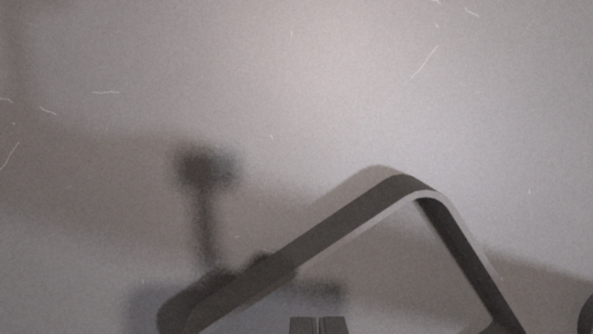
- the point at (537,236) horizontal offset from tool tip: right 8.4 in
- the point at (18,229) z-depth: 13.1 in
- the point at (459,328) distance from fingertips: 10.0 in
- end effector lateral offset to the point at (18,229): left 9.8 in
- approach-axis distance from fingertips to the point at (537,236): 7.1 in
